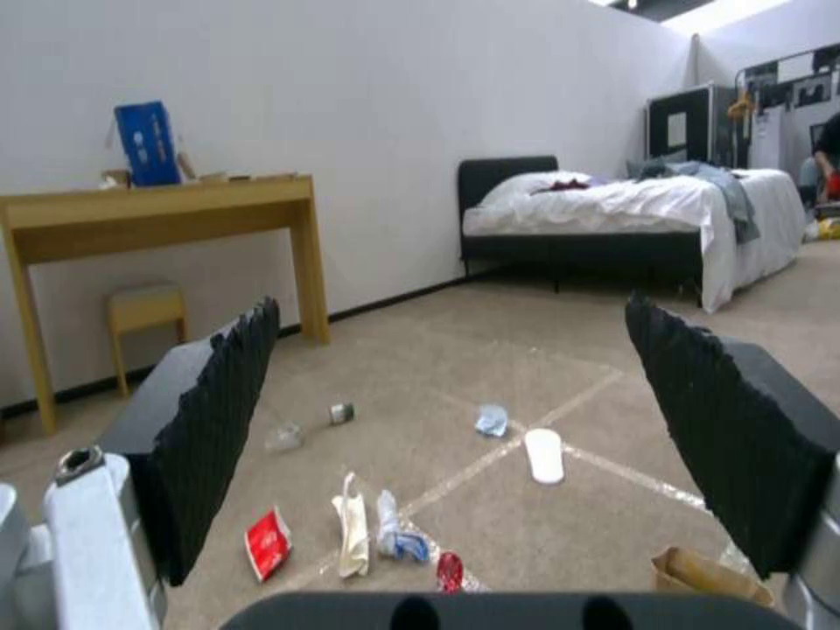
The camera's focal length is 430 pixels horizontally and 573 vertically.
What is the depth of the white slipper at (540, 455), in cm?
123.8
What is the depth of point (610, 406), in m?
1.470
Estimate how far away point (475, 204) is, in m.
3.815
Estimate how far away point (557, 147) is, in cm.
451.2
